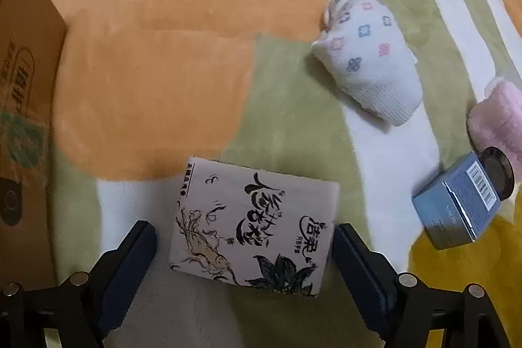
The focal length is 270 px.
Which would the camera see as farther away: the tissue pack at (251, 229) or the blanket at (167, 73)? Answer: The blanket
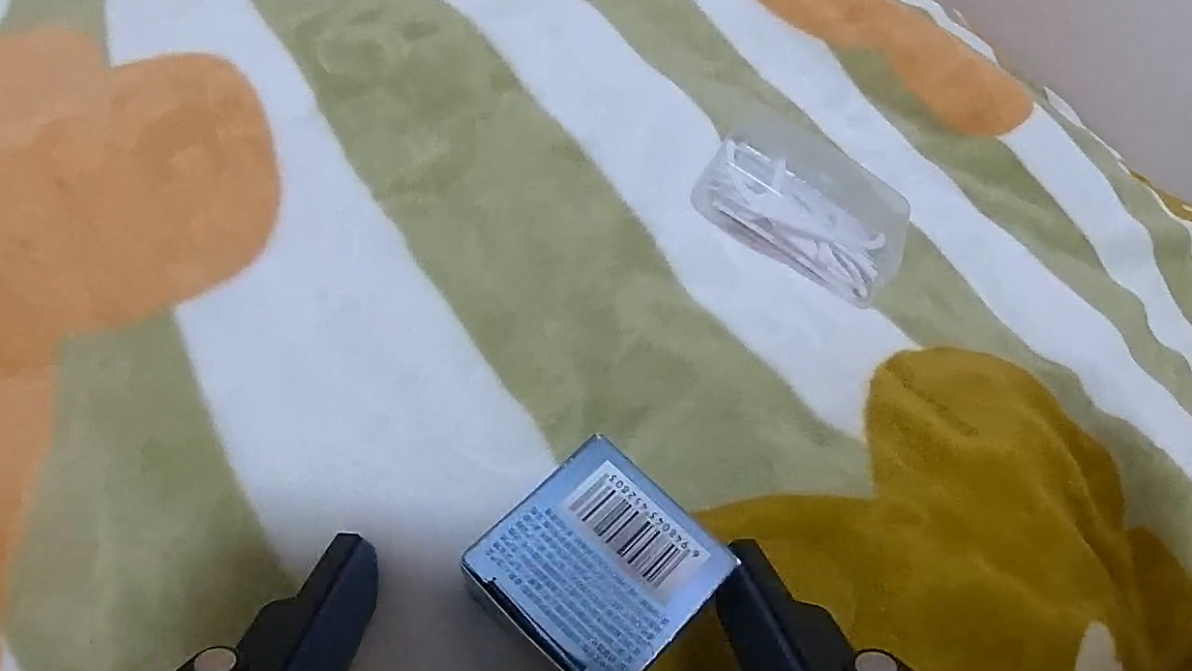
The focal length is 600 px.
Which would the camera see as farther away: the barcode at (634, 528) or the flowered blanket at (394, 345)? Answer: The flowered blanket
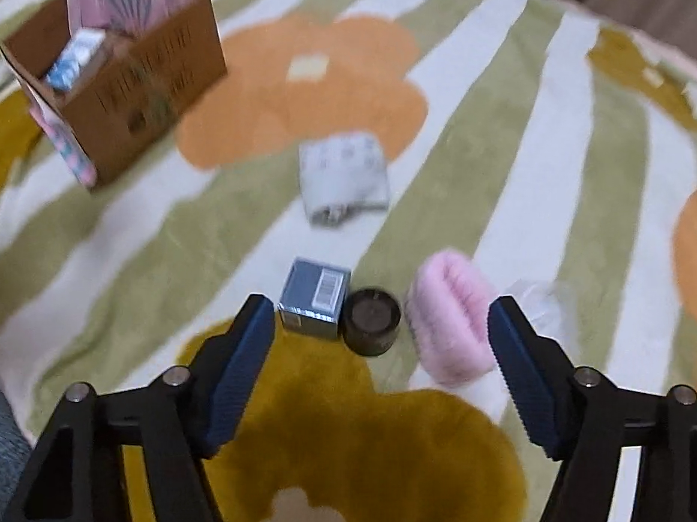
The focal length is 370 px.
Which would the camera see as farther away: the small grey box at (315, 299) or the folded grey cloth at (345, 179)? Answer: The folded grey cloth
